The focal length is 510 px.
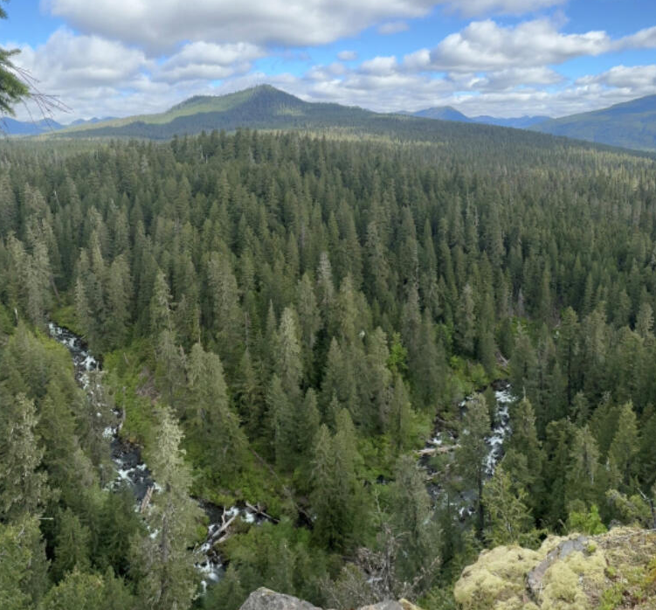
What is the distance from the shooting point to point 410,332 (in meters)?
63.2

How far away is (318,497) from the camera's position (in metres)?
38.0

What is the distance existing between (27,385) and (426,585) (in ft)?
107

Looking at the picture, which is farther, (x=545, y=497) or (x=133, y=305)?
(x=133, y=305)

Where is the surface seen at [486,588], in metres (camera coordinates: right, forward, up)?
(2.61, 9.27, -4.63)

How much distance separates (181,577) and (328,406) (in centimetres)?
2560

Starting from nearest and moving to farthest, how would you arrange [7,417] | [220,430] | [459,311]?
[7,417], [220,430], [459,311]

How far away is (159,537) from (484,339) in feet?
178

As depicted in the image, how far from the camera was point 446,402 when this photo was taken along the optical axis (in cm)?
6172

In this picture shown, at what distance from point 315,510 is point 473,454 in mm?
12170

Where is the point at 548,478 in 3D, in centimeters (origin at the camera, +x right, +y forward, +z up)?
(1547, 3830, -1186)

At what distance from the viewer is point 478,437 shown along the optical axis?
38.3 m

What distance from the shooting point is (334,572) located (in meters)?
35.1

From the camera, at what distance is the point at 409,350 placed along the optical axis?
205 ft

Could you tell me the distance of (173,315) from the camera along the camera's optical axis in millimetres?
61236

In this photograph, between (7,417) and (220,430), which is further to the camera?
(220,430)

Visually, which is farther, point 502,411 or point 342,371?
point 502,411

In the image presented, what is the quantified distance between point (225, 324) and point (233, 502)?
1976cm

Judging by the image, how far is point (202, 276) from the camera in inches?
2613

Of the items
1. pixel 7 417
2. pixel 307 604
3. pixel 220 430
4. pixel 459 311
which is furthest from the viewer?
pixel 459 311

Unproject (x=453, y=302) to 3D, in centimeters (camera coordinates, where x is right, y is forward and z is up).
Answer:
(1811, 7503, 82)

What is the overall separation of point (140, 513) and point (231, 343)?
933 inches

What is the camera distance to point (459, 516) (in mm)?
39336
